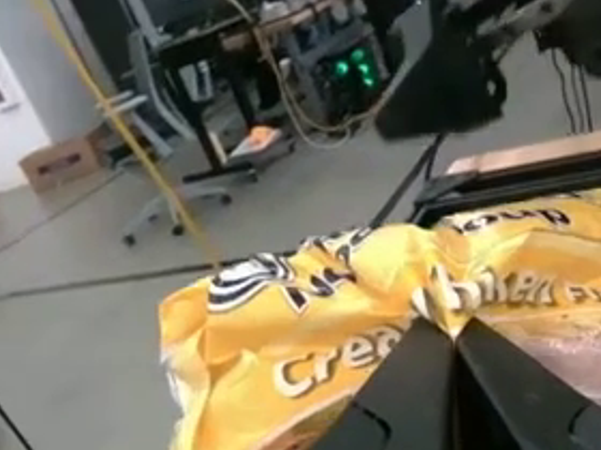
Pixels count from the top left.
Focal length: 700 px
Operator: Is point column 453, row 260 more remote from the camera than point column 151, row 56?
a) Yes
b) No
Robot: b
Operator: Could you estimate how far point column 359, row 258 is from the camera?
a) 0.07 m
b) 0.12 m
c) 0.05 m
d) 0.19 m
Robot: b
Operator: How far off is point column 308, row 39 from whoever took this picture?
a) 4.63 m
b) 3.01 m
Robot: a
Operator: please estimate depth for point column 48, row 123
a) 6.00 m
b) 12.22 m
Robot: a
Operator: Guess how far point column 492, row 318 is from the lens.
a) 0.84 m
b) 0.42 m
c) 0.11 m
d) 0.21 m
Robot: c
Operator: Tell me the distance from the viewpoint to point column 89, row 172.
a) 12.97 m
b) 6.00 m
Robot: b
